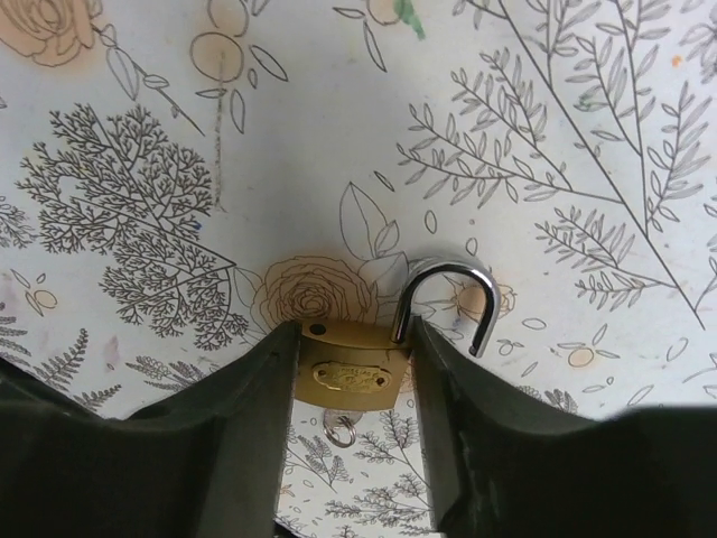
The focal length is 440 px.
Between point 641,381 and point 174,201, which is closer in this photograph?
point 174,201

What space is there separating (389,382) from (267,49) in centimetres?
10.6

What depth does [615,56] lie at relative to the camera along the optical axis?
0.105m

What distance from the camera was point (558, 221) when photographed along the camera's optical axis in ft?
0.424

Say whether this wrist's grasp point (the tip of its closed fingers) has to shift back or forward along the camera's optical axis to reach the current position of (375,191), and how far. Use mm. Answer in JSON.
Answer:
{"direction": "back", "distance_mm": 24}

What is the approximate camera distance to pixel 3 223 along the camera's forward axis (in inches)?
5.17

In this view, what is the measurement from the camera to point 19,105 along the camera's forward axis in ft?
0.370

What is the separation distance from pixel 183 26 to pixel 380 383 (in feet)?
0.382

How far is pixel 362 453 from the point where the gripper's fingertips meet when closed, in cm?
7.1

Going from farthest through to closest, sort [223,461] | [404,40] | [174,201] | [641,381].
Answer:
[641,381] > [174,201] > [404,40] > [223,461]

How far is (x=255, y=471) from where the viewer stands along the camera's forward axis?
0.093 m

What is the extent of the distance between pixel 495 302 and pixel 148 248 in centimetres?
11.1

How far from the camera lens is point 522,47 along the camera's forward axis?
10.4cm

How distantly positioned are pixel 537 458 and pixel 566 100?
0.096 m

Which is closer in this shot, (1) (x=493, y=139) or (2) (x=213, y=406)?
(2) (x=213, y=406)

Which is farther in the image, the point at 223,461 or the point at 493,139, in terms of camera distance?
the point at 493,139

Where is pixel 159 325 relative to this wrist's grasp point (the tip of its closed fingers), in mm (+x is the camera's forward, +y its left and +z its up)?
(3, 68, 1)

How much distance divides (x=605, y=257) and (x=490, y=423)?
9.4 cm

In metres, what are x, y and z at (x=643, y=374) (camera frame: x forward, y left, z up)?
(0.163, -0.107, -0.038)

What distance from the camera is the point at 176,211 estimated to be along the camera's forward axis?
0.422 ft

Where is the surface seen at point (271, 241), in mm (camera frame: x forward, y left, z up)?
(134, 27, 10)

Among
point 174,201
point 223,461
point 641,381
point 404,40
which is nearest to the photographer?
point 223,461

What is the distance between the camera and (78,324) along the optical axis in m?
0.152

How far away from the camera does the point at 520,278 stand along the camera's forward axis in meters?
0.140

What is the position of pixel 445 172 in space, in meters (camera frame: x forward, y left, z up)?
(0.122, -0.024, 0.028)

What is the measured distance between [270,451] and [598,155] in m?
0.115

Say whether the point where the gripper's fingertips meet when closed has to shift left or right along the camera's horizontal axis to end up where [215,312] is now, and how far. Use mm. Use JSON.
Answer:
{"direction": "left", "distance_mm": 47}
